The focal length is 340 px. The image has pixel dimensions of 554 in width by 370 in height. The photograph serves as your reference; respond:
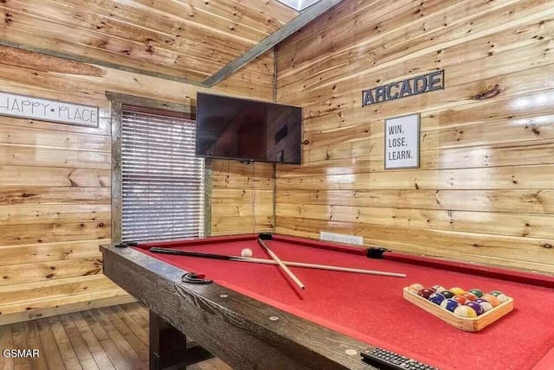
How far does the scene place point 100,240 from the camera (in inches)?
129

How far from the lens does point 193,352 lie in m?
1.70

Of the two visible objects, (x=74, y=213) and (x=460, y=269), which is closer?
(x=460, y=269)

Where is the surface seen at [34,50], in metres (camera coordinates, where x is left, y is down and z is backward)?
(2.10, -1.16, -2.98)

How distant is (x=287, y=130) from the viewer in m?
3.99

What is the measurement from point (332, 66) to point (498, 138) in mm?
1884

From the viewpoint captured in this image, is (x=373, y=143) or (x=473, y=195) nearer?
(x=473, y=195)

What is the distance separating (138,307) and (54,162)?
5.05 ft

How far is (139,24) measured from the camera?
125 inches

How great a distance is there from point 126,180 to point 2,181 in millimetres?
983

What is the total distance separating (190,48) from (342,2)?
167cm

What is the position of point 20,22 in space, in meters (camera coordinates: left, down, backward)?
(2.08, -1.32, -2.79)

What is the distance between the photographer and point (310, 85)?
13.2 ft

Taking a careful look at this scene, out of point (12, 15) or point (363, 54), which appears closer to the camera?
point (12, 15)

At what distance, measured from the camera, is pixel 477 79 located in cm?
257

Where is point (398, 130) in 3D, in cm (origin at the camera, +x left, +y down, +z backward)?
(-108, -49, -307)

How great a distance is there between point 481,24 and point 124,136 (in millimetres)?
3255

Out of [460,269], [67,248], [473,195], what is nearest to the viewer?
[460,269]

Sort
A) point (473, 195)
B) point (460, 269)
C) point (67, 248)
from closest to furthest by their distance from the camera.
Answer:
point (460, 269)
point (473, 195)
point (67, 248)

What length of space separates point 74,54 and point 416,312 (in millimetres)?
3485

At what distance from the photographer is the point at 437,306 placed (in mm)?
1002

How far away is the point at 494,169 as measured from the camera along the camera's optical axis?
97.3 inches

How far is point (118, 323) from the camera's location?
286 centimetres
